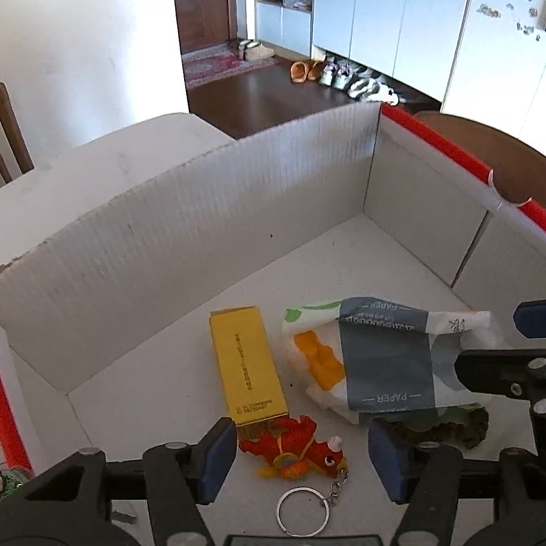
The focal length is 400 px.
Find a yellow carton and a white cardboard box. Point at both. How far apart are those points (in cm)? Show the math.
Yellow carton: pixel (255, 400), depth: about 20.2 cm
White cardboard box: pixel (92, 339), depth: about 21.7 cm
Gap in the image plane: about 10.9 cm
Depth gap = 21.7 - 20.2 = 1.5 cm
Distance = sqrt(gap in the image plane^2 + depth gap^2) = sqrt(10.9^2 + 1.5^2) = 11.0 cm
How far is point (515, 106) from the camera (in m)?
1.317
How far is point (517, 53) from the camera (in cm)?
113.8
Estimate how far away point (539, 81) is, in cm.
114.8
